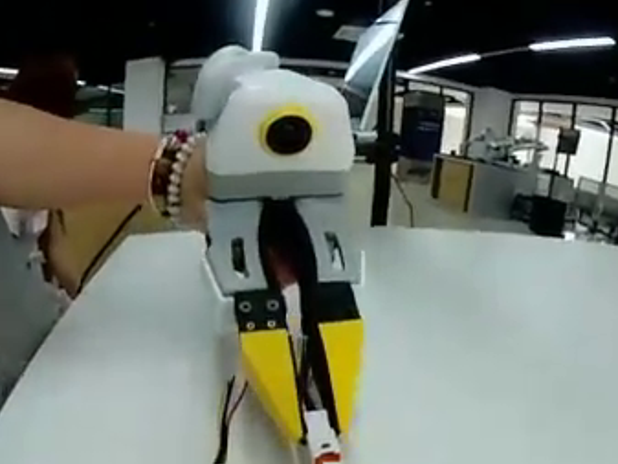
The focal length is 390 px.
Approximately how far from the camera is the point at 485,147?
16.938 feet

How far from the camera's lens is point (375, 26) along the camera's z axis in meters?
0.730

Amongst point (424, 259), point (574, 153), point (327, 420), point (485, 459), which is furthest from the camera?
point (574, 153)

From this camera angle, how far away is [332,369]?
0.500ft

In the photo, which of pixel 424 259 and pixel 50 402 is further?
pixel 424 259

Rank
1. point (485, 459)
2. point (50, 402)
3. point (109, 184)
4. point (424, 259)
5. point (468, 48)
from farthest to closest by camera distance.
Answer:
point (468, 48)
point (424, 259)
point (109, 184)
point (50, 402)
point (485, 459)

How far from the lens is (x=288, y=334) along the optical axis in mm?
159

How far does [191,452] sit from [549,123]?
6974 mm

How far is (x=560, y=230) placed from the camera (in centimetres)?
406.0

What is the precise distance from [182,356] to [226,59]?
0.196 metres

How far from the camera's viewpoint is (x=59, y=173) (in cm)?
26.2

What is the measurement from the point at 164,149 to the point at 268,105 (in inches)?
4.96

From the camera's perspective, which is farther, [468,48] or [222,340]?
[468,48]

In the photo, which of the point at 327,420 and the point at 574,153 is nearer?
the point at 327,420

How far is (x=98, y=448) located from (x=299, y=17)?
550.4 centimetres

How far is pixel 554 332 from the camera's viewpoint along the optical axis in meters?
0.305

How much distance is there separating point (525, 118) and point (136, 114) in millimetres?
6394

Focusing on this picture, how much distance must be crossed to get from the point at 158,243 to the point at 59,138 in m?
0.283

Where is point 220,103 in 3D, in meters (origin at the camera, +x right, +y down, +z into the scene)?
(-0.045, -0.068, 0.192)

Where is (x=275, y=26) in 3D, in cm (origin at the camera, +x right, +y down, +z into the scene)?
(-49.1, -299.8, 501.9)

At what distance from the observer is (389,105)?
67.9cm

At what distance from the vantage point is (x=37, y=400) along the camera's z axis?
7.55 inches

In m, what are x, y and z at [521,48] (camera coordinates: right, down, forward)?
(2.696, -2.635, 4.221)
